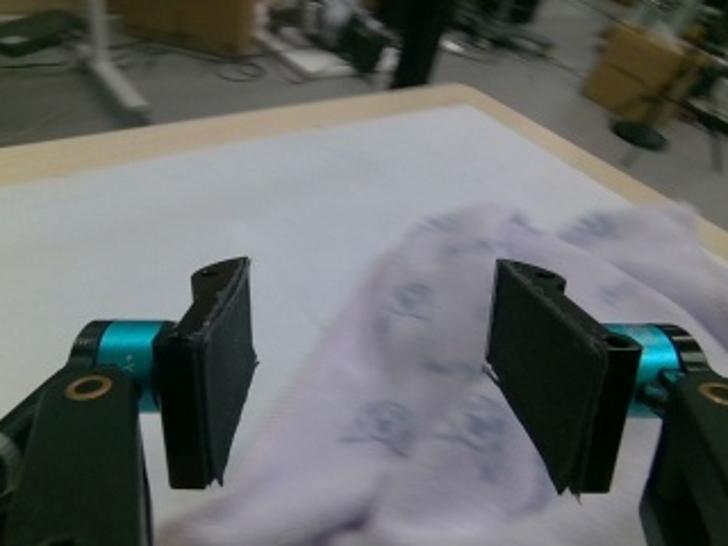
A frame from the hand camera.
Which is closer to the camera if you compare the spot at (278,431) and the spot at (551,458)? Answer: the spot at (551,458)
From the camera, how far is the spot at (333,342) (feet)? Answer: 0.8 ft
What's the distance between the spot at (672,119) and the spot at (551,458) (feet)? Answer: 10.0 ft
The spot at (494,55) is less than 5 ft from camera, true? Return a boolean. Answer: false
